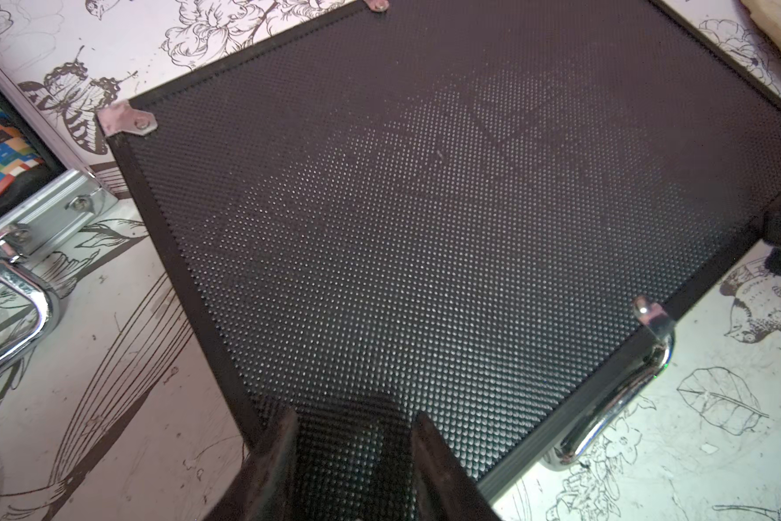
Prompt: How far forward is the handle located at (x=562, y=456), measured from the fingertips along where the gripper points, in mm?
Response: Along the tool axis, the handle located at (x=562, y=456) sits beyond the tool tip by 32 mm.

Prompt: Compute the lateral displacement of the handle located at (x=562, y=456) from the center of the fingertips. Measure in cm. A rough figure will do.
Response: Relative to the jaws, the side-to-side position of the handle located at (x=562, y=456) is 11 cm right.

